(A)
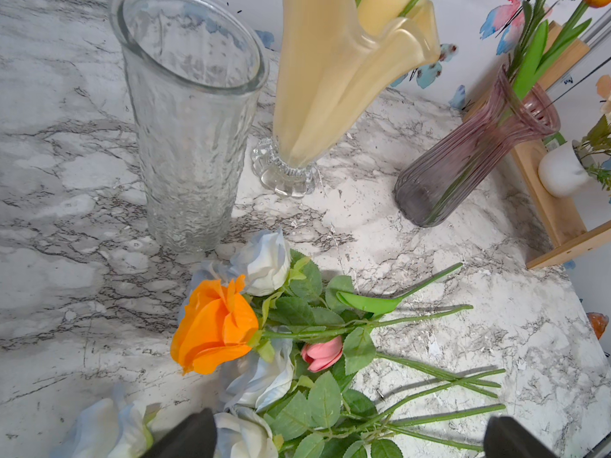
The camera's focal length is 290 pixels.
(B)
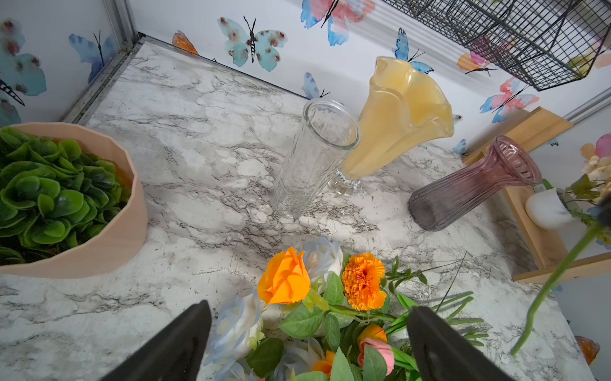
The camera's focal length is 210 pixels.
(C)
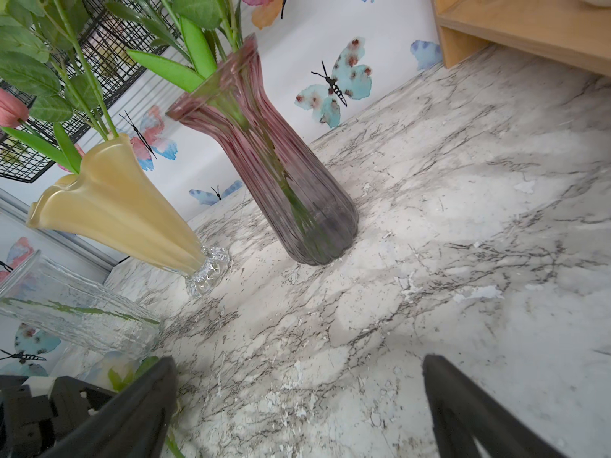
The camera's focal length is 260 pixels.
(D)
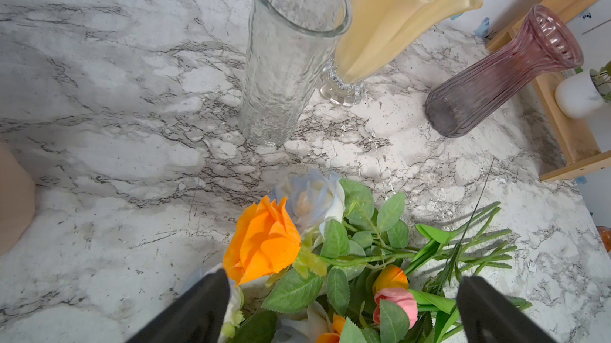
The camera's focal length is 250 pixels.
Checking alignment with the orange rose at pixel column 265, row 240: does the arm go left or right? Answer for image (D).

Left.

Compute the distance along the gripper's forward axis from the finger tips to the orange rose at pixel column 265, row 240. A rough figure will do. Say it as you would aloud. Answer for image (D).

Eight centimetres.

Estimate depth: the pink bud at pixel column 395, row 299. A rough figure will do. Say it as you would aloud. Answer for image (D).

Twenty-four centimetres.

